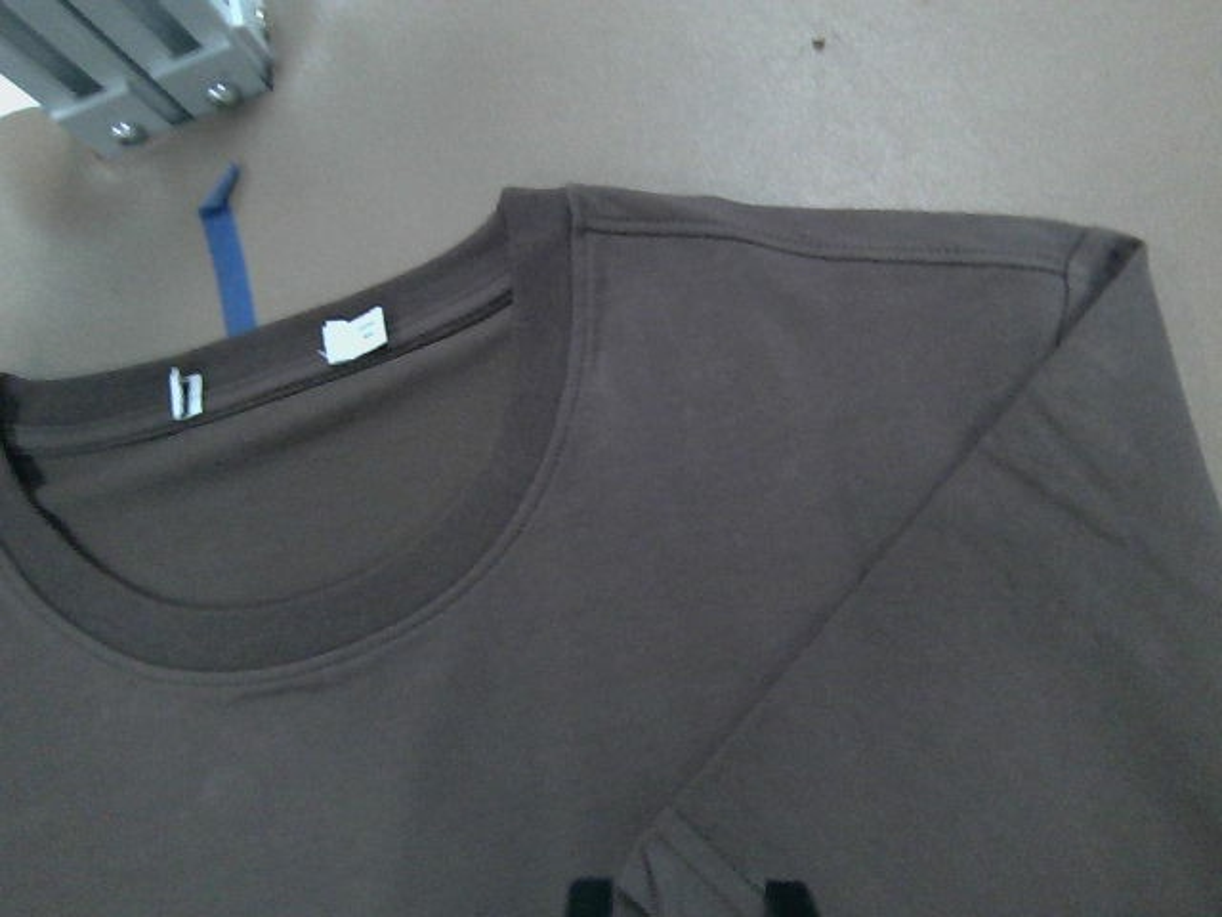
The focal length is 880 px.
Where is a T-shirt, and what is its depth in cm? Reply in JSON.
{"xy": [728, 549], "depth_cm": 22.5}
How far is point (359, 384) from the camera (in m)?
0.254
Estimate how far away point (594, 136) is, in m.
0.258
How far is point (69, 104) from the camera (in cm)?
25.7
